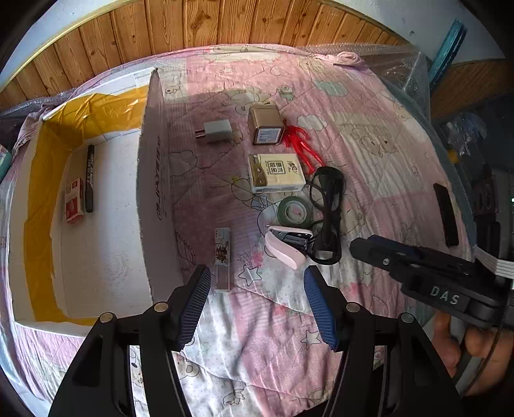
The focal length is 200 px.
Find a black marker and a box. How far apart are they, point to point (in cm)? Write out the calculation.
Black marker: pixel (88, 197), depth: about 21.4 cm
Box: pixel (273, 173), depth: about 26.2 cm
Gap in the image plane: about 27.6 cm
Depth gap = 26.2 - 21.4 = 4.8 cm
Distance = sqrt(gap in the image plane^2 + depth gap^2) = sqrt(27.6^2 + 4.8^2) = 28.0 cm
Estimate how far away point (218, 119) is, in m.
0.31
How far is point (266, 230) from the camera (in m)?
0.26
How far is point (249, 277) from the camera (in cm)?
23.7
